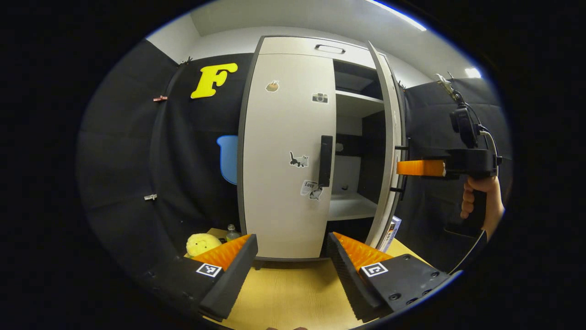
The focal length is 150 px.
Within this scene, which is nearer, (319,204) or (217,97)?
(319,204)

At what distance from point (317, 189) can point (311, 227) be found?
0.460ft

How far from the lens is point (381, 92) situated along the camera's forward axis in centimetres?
44.8

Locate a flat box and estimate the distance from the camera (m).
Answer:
[393,229], 0.480 m

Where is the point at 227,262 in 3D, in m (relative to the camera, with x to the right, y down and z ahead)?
(-0.051, 0.086, 0.084)

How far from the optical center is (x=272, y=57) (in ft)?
1.16

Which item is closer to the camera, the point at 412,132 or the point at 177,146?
the point at 177,146

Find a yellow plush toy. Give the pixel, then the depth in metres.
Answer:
(201, 243), 0.480 metres

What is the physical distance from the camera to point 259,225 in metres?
0.41

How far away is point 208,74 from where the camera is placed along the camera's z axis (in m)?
0.65

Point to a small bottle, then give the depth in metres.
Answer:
(232, 232), 0.533 metres

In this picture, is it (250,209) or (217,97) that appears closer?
(250,209)

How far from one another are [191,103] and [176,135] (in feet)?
0.81

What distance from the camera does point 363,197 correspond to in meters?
0.65

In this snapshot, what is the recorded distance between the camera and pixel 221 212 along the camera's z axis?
2.518 feet

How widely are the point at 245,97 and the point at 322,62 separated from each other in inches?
11.43

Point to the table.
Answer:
(284, 298)

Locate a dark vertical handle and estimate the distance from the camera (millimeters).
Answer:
[325, 160], 360 millimeters

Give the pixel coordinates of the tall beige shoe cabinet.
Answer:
(293,50)

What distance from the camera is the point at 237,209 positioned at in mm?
771

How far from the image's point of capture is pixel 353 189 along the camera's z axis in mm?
726

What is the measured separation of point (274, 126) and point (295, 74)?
206 millimetres

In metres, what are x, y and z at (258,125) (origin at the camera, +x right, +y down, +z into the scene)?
(-0.090, -0.127, 0.375)
